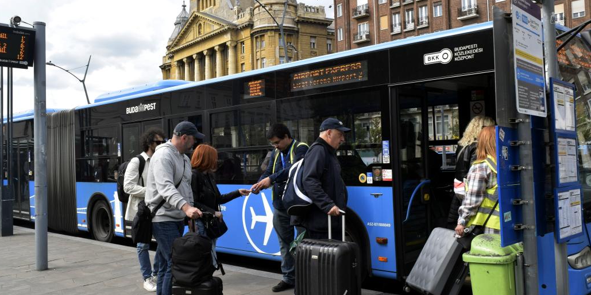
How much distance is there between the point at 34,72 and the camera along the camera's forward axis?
27.9 feet

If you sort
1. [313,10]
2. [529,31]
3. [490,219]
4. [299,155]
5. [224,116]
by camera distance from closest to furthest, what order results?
[529,31] < [490,219] < [299,155] < [224,116] < [313,10]

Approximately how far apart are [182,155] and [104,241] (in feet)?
22.0

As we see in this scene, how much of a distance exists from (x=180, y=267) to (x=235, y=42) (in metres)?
76.3

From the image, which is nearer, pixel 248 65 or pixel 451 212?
pixel 451 212

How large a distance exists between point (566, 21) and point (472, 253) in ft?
141

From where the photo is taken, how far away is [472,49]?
17.5 ft

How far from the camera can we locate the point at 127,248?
9.61m

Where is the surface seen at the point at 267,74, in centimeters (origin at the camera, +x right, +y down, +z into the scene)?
(-37, -99, 746)

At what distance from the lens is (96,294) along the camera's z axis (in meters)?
6.39

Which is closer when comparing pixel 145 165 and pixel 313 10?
pixel 145 165

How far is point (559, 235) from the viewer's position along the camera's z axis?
373 cm

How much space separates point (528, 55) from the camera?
3.66 meters

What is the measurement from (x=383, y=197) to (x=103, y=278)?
390cm

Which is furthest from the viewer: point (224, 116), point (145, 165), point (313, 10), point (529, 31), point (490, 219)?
point (313, 10)

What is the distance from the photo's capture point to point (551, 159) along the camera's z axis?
375 cm

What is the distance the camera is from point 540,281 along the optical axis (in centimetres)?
477

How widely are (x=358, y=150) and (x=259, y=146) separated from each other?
1.69 m

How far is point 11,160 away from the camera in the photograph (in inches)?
505

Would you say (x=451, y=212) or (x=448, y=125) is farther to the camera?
(x=448, y=125)

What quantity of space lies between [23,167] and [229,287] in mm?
9376

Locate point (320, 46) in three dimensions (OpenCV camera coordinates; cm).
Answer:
(343, -1395, 7563)

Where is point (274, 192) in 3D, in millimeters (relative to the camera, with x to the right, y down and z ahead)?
(-230, 503, 6134)
